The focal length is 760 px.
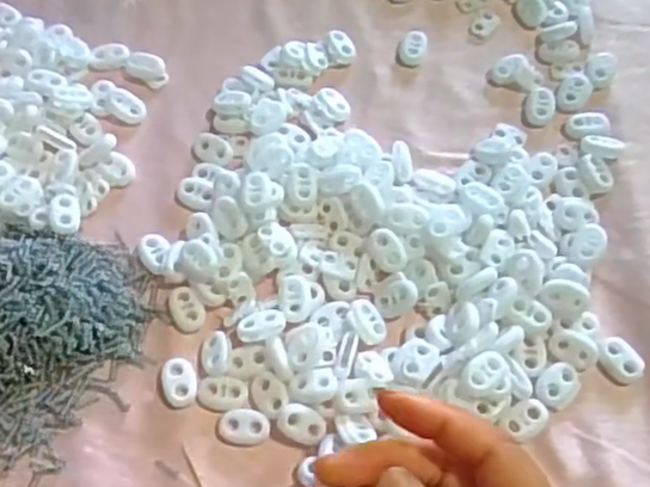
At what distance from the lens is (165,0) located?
1.479 feet

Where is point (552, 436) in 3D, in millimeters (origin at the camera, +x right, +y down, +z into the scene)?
(101, 85, 337)

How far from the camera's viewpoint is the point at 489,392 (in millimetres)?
330

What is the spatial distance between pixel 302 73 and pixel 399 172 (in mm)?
83

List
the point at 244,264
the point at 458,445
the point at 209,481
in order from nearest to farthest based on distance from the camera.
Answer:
the point at 458,445, the point at 209,481, the point at 244,264

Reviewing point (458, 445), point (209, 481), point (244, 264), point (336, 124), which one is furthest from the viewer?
point (336, 124)

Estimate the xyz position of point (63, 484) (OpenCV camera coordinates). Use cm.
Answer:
(-11.2, 10.4, 32.3)

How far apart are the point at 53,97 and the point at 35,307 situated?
12.5cm

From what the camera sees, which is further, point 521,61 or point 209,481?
point 521,61

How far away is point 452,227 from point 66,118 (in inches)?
8.31

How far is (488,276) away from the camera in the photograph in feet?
1.163

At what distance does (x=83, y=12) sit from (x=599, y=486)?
0.374 m

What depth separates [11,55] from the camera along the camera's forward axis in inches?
16.13

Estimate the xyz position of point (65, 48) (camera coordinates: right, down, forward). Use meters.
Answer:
(-0.145, -0.109, 0.418)

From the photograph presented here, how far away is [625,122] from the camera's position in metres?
0.414

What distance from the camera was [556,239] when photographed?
374 millimetres

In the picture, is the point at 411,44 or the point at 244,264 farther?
the point at 411,44

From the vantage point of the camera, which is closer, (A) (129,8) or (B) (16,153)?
(B) (16,153)

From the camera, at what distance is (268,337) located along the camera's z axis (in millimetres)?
343

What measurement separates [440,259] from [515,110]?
10.9cm

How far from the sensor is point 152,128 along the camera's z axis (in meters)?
0.411

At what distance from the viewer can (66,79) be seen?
0.412 meters

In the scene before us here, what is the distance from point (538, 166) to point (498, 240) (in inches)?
2.19
